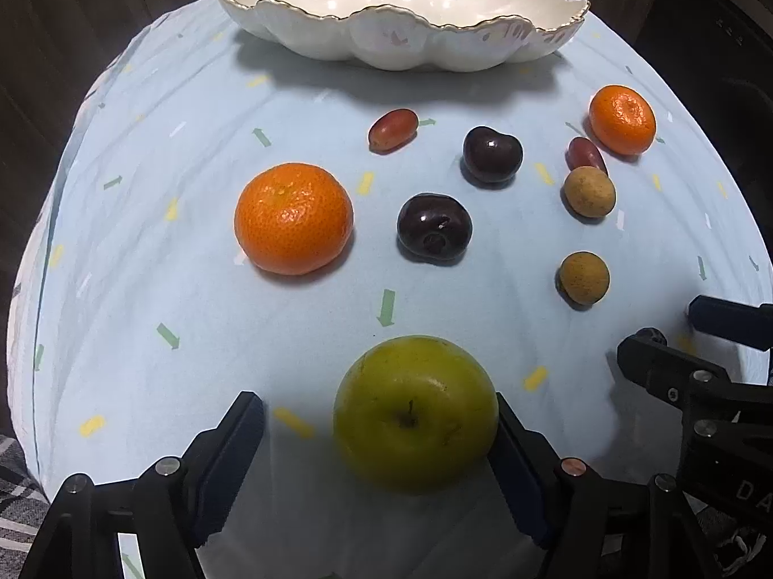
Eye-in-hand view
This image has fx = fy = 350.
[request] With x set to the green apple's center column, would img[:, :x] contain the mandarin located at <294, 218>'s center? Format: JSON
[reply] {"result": "yes"}
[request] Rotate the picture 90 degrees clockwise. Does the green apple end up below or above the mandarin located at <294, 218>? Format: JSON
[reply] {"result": "below"}
